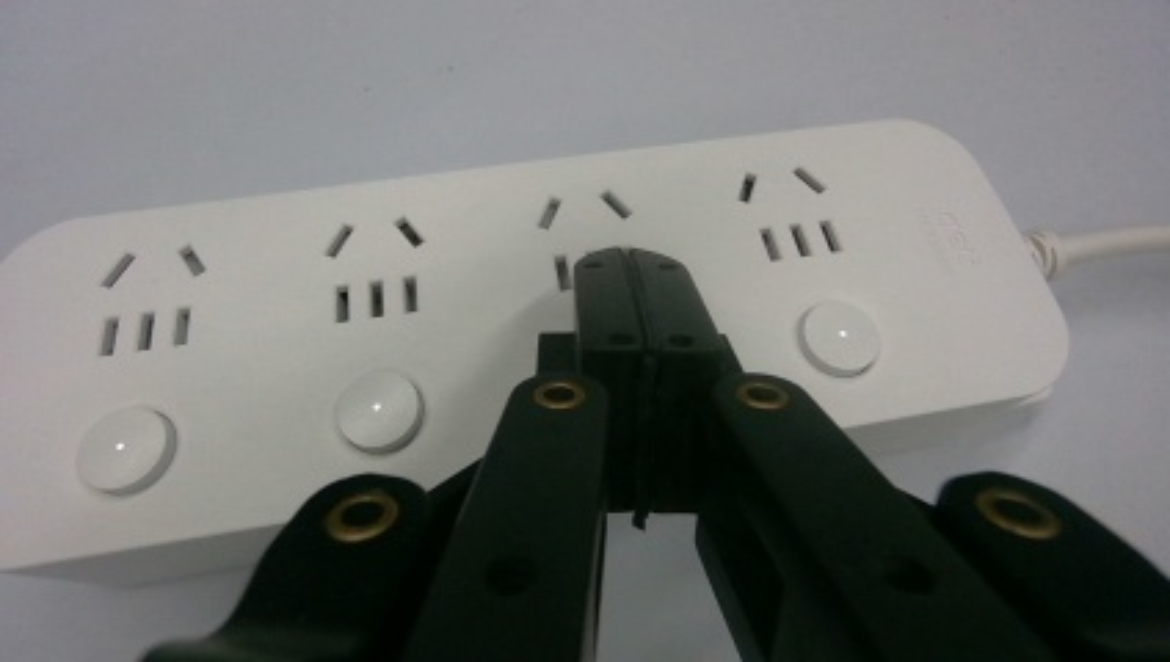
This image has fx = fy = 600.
**Tell me if the round button seen at x=128, y=445 would slide into a 0.03 m opening without touching the sides. (Y/N)**
Y.

**Estimate the true distance between the round button seen at x=128, y=445 and the power strip seen at x=266, y=346. Measure in meters. Tell me briefly.**
That's roughly 0.026 m.

